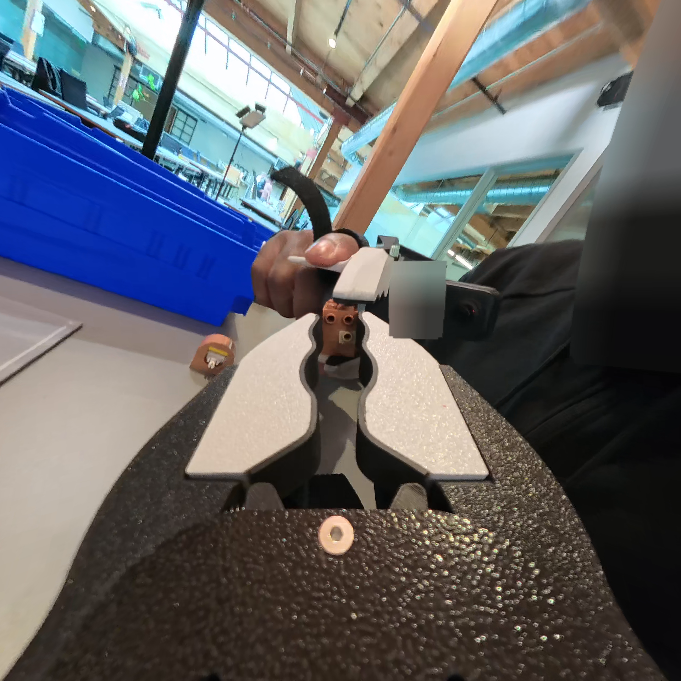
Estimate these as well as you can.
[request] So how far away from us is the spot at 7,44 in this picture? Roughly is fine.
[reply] About 140 in from the camera.
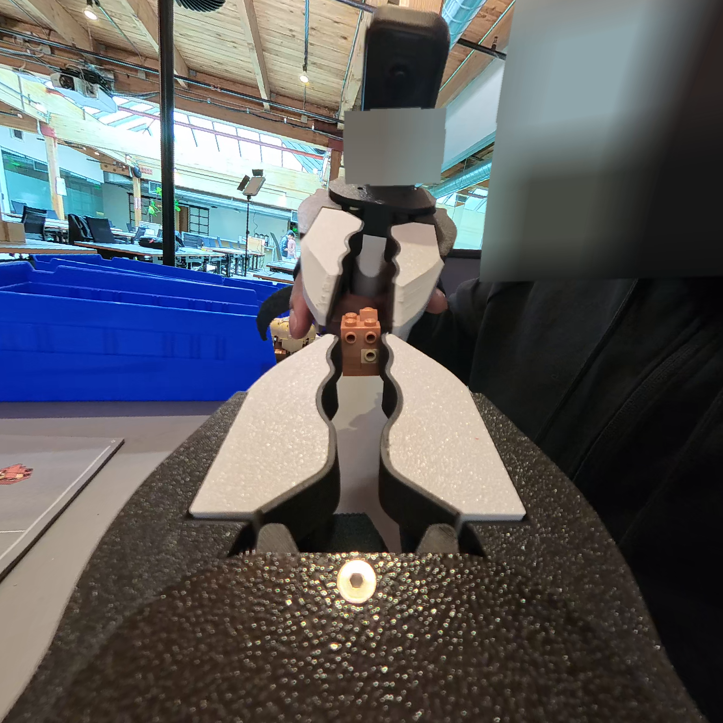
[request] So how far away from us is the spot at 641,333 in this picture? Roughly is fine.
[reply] About 8 in from the camera.
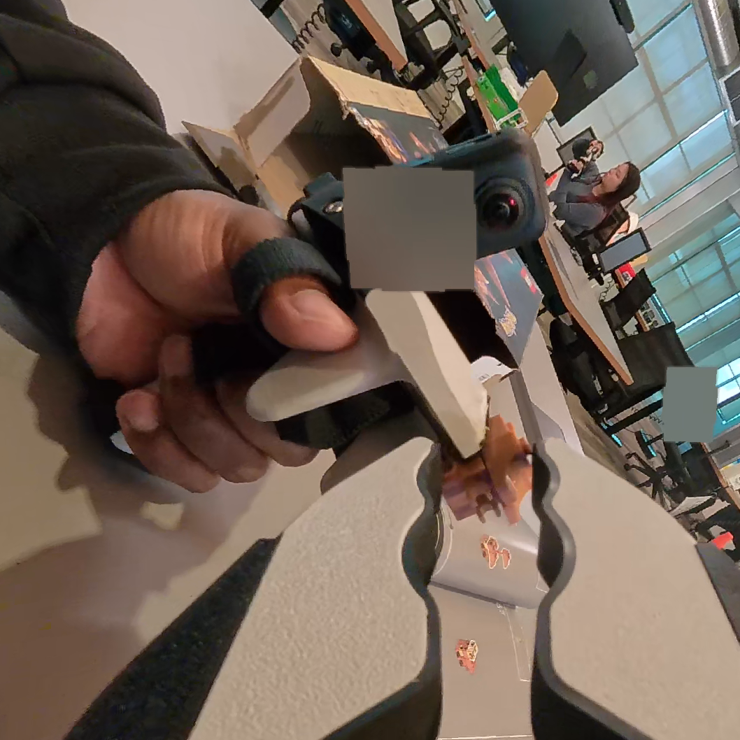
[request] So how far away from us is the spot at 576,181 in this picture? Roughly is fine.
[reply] About 141 in from the camera.
